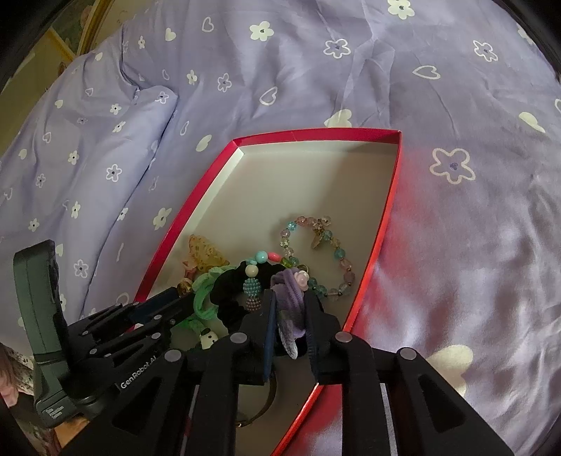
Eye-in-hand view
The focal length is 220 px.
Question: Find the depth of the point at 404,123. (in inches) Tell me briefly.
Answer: Roughly 6.8 in from the viewpoint.

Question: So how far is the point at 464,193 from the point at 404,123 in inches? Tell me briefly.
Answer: Somewhere around 4.0 in.

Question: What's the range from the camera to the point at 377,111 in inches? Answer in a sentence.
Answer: The point at 377,111 sits about 7.8 in away.

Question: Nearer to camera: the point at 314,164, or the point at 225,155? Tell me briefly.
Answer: The point at 314,164, by the look of it.

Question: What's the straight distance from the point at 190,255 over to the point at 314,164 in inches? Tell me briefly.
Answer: ~5.9 in

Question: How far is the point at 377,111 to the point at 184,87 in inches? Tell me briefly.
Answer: 19.5 in or so.

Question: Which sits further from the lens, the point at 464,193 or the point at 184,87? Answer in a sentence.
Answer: The point at 184,87 is the farther one.

